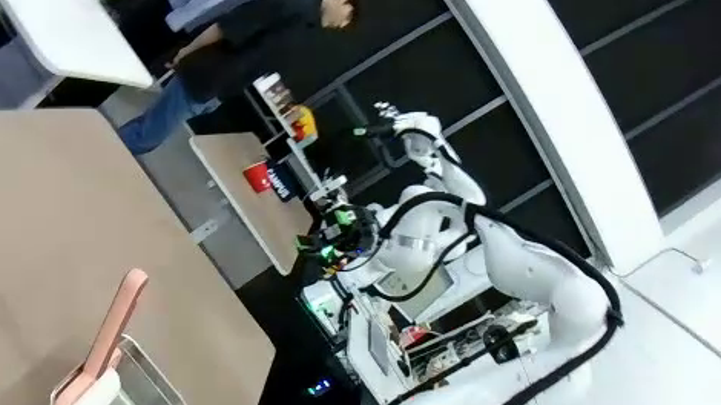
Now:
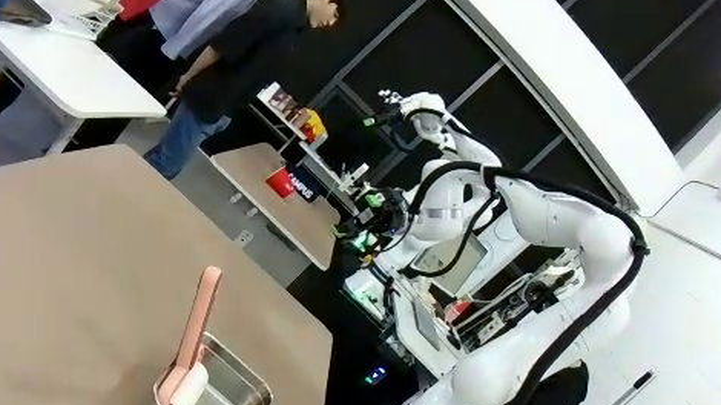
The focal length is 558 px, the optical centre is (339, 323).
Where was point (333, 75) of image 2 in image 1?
[335, 78]
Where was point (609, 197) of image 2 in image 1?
[585, 250]
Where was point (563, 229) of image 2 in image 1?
[538, 284]
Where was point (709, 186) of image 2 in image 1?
[688, 256]
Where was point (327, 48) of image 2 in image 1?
[334, 49]
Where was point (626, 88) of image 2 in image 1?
[626, 144]
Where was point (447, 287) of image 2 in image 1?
[407, 312]
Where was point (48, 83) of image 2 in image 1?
[31, 32]
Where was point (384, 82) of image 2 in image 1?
[383, 94]
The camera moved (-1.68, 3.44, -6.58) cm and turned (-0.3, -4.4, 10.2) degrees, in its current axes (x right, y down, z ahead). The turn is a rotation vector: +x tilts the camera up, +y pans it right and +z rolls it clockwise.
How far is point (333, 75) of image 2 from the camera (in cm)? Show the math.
Same point in image 1: (335, 78)
Lens distortion: too large to triangulate
Depth by eye ≈ 427.4 cm
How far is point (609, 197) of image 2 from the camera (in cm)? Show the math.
Same point in image 1: (585, 250)
Lens distortion: too large to triangulate
Depth by eye ≈ 440.9 cm
